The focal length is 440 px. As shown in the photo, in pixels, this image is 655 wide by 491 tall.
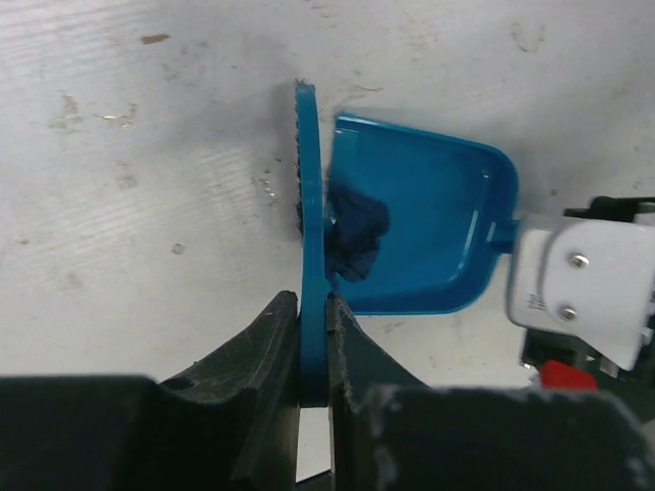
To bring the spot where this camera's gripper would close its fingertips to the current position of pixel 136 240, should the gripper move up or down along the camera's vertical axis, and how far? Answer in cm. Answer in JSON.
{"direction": "up", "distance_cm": 2.1}

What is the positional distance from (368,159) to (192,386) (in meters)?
0.211

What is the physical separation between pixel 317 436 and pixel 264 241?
18.1 cm

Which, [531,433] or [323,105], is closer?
[531,433]

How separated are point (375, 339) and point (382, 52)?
0.641 ft

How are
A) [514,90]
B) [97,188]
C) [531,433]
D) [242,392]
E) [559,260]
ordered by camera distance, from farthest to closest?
[514,90]
[97,188]
[559,260]
[242,392]
[531,433]

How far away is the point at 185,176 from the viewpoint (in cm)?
23.9

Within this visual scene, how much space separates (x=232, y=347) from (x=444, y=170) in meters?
0.219

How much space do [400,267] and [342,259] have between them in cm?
5.0

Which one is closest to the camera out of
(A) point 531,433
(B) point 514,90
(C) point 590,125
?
(A) point 531,433

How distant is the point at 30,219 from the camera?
225mm

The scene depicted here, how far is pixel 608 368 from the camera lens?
16.3 centimetres

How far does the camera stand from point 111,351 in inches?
10.67

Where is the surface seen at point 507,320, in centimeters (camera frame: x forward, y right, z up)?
(36.2, 14.8, -6.2)

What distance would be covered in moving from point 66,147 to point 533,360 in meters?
0.233

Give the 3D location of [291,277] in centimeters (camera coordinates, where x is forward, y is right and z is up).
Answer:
(28.5, -2.3, -2.1)

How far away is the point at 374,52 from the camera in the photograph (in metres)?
0.240

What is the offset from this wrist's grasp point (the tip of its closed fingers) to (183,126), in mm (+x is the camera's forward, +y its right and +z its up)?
(79, -69, 80)

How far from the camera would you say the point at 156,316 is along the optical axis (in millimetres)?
269

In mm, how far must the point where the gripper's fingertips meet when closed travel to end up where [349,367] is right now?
67

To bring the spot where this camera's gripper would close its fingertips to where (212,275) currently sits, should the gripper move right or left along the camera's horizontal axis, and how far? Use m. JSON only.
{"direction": "left", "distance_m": 0.065}

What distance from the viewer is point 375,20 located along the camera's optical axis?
233 millimetres

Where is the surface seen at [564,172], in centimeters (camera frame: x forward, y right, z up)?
(31.3, 16.8, 5.2)

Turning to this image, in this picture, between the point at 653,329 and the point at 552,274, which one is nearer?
the point at 552,274

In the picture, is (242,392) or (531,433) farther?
(242,392)

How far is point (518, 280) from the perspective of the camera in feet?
0.546

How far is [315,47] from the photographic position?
0.756 feet
